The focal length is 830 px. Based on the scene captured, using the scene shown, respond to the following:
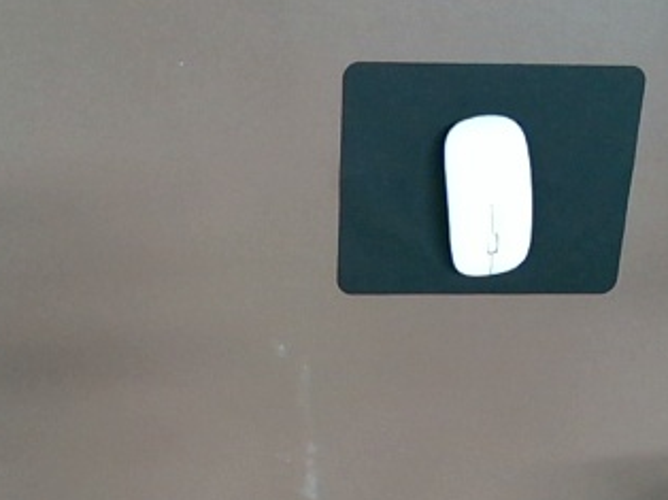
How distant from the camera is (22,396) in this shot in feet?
1.954

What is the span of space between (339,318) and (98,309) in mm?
174

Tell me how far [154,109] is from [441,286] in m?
0.238

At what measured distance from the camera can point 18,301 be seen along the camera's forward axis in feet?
1.891

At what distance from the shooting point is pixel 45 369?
0.592 m

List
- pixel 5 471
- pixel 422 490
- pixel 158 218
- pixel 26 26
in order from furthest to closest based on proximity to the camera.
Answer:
pixel 422 490 > pixel 5 471 > pixel 158 218 > pixel 26 26

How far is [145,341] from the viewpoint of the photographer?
59.5cm

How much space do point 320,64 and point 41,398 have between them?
1.035ft

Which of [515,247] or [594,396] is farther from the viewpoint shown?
[594,396]

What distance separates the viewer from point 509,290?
614 mm

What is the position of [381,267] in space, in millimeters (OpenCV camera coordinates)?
(34, 13, 599)

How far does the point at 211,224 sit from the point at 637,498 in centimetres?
41.2

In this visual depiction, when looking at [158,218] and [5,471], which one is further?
[5,471]

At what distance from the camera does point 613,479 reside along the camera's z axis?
0.667 meters

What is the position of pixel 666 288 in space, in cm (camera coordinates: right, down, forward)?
(24.7, 2.9, 62.6)

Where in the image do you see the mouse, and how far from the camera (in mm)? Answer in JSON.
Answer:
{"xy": [486, 194], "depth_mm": 571}

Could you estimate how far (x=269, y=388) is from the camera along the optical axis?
24.20 inches

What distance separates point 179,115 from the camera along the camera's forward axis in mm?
556
